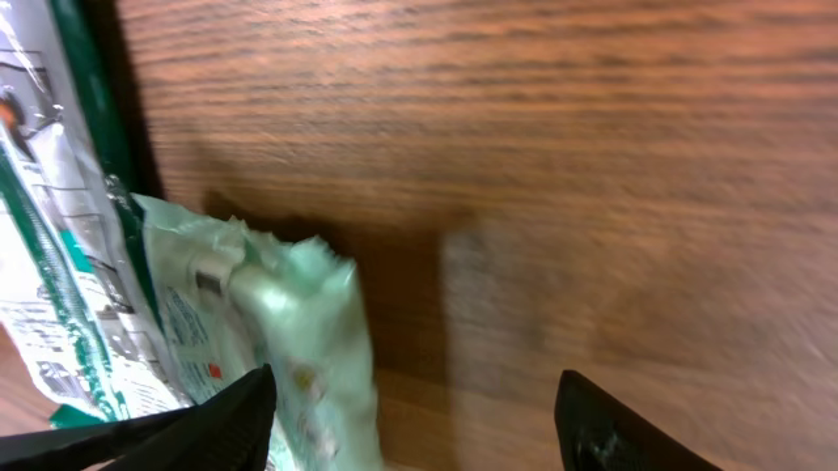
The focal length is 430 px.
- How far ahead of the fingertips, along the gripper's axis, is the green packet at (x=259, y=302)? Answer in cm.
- About 1.2 centimetres along the axis.
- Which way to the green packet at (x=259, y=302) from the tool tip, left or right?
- For the green packet at (x=259, y=302), it's left.
